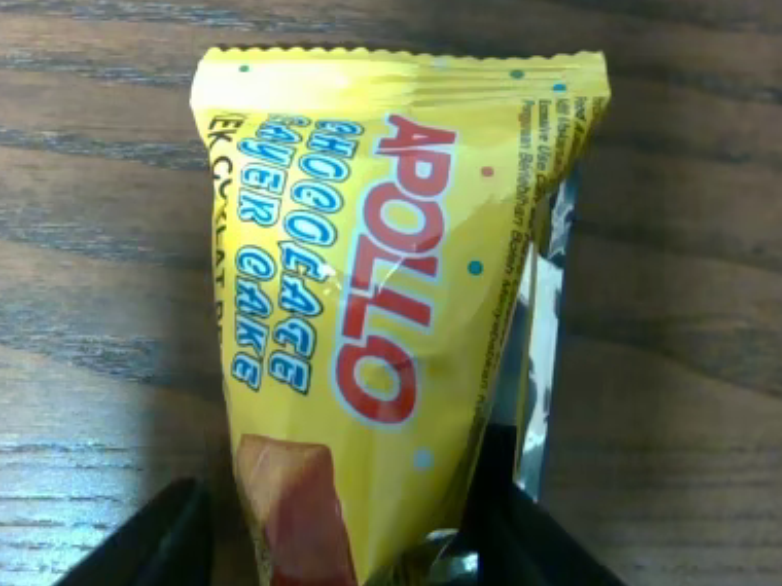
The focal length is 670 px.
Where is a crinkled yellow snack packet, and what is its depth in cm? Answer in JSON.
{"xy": [392, 155], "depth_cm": 7.7}
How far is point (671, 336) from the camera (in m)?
0.100
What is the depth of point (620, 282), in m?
0.099
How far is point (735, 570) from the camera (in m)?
0.101
